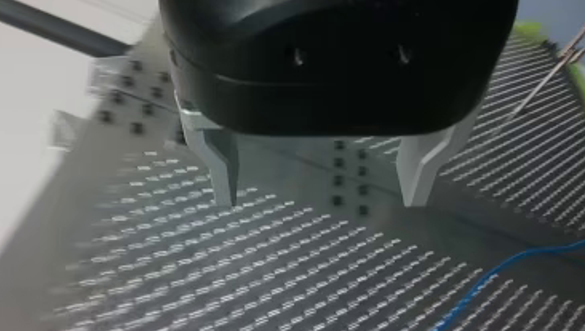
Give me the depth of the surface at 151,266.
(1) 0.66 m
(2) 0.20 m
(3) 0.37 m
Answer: 3
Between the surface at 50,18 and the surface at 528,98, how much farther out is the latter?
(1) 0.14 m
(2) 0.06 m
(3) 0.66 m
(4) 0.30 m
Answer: 4
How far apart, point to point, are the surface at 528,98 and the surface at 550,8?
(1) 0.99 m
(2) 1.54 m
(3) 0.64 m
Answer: 3
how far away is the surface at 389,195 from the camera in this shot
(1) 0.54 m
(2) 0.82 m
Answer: 1
